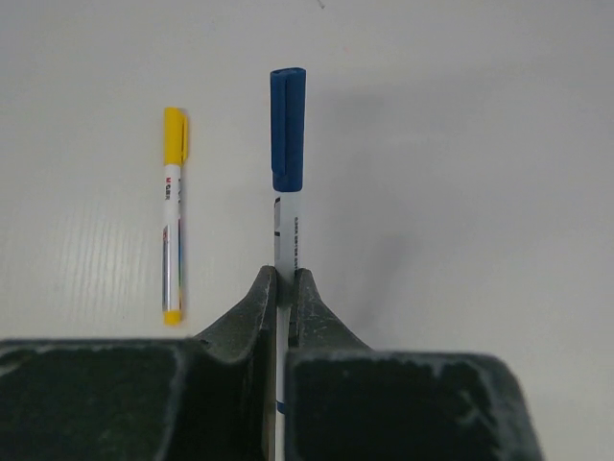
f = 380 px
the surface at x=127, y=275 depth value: 226 mm.
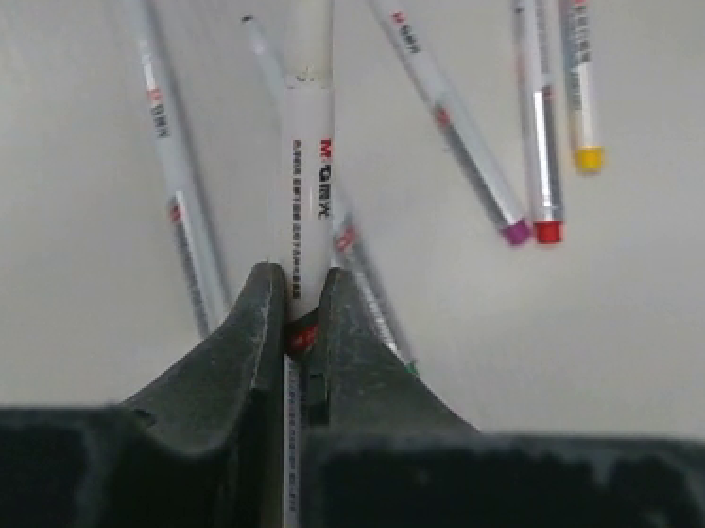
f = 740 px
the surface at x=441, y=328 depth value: 256 mm.
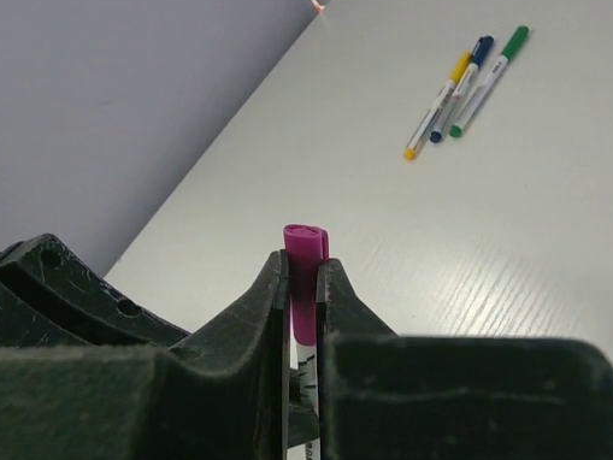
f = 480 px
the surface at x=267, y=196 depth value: 563 mm.
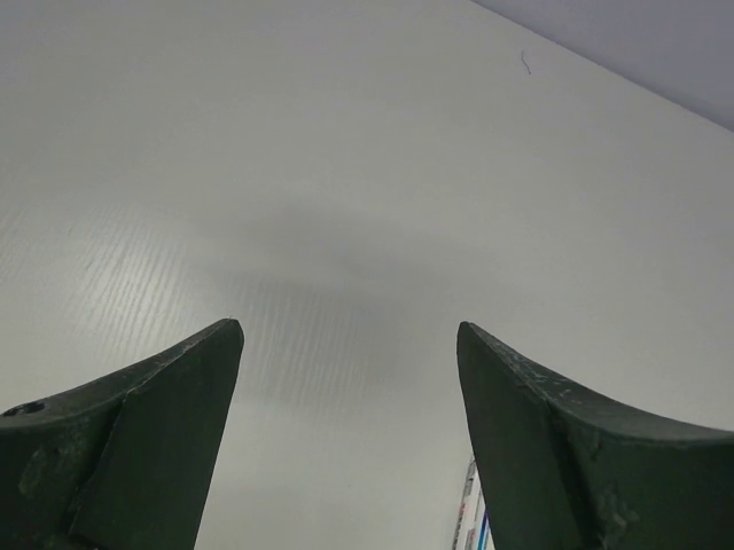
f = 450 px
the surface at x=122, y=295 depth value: 274 mm.
